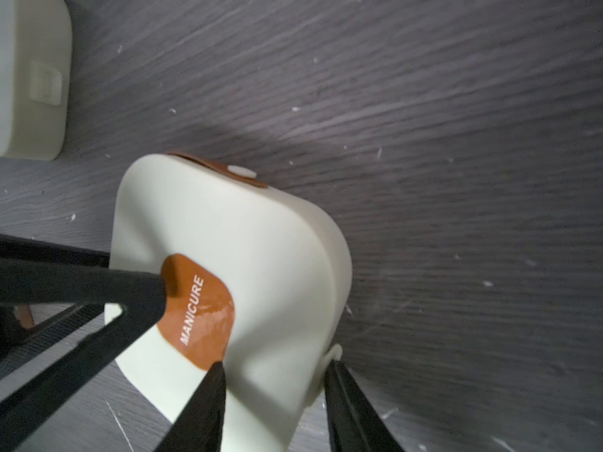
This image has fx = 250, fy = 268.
Operator: Please determine how far apart the spot at (420,124) and the table at pixel (481,195) are. (in centimeters) No need to be exact.
Robot: about 3 centimeters
Operator: Which is further off, the spot at (273,336) or the spot at (243,40)?
Robot: the spot at (243,40)
Operator: At what distance from the camera does the table at pixel (481,195) appear? (in centimeters) No need to be exact.
Robot: about 8 centimeters
Operator: What distance separates the spot at (214,289) from the camera? (in centimeters) No need to be exact.
Robot: about 9 centimeters
